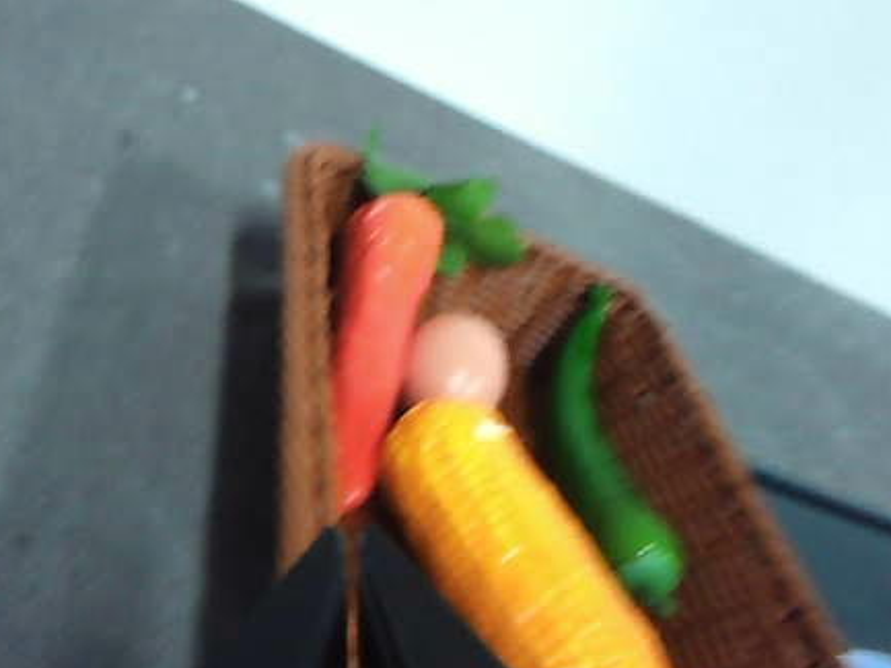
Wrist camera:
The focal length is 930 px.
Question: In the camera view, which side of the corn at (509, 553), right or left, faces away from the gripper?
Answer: Right

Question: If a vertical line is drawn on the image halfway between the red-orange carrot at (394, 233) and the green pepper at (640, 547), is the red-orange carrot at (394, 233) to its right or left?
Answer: Left

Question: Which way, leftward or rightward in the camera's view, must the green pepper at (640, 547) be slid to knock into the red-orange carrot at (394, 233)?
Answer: Leftward

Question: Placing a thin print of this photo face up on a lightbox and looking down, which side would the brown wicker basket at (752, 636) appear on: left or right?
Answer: Right

